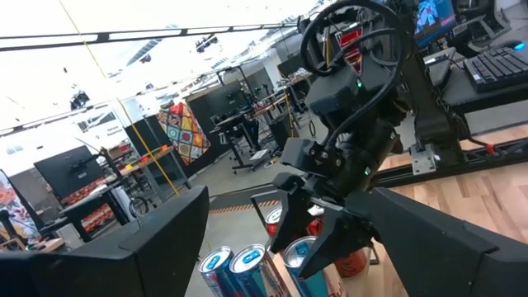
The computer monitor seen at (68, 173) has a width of twenty inches.
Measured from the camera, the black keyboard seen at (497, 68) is thirty-three inches away.
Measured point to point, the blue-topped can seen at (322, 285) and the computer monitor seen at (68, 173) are one hundred twenty-seven inches apart.
